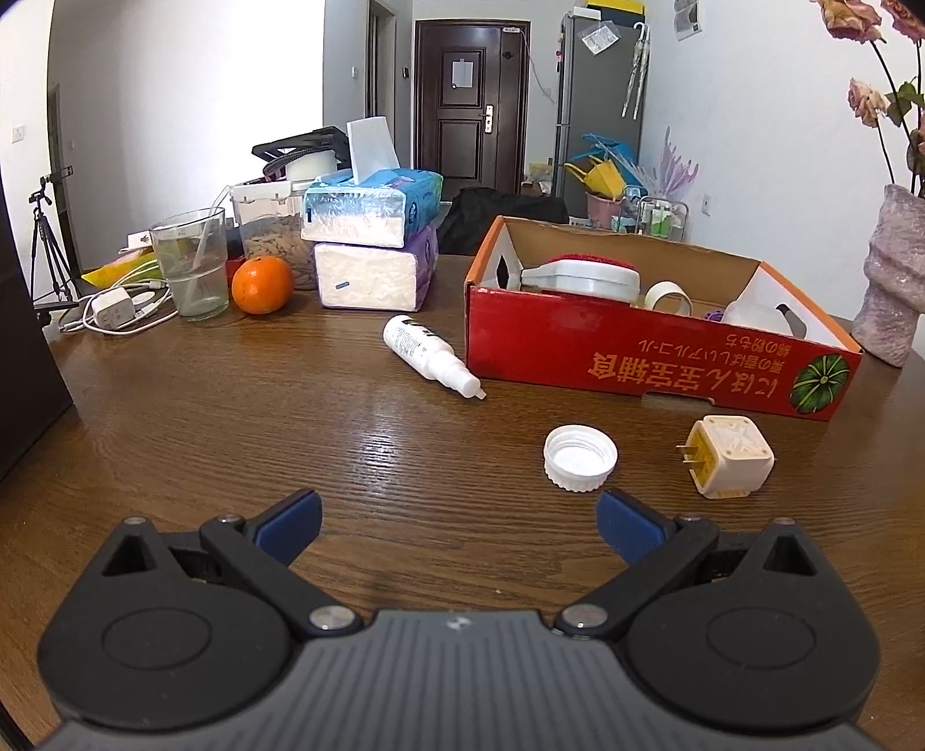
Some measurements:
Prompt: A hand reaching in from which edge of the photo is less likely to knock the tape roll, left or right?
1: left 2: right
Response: 1

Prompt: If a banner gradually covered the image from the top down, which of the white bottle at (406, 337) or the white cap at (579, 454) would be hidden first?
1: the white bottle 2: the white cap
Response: 1

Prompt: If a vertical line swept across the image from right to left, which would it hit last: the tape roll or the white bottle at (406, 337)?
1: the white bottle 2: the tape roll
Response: 1

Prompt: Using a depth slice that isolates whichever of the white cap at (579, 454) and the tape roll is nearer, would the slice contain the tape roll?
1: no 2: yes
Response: 1

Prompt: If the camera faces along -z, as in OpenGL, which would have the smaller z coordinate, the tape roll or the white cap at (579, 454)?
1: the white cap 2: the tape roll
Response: 2

